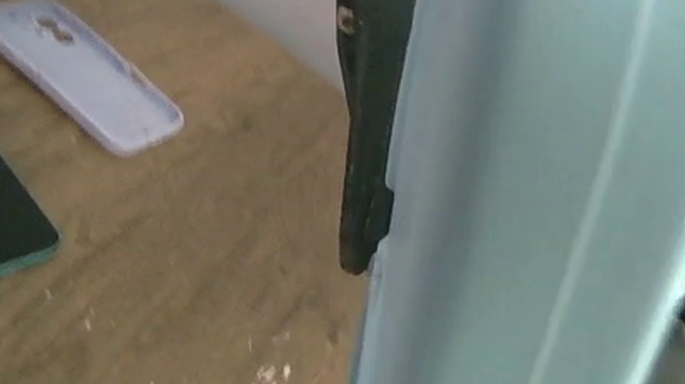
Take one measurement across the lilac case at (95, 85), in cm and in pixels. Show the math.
Actual span ≈ 16.3 cm
Edges: (3, 3), (158, 142)
Apparent span = √((158 - 3)² + (142 - 3)²) = 208 px
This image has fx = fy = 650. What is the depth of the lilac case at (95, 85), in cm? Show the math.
Depth = focal length × actual span / apparent span = 650 × 16.3 / 208 = 50.9 cm
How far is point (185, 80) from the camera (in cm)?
56.4
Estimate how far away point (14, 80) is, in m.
0.449
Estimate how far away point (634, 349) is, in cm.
5.4
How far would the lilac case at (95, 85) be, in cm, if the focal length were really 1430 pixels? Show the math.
Depth = focal length × actual span / apparent span = 1430 × 16.3 / 208 = 112.1 cm
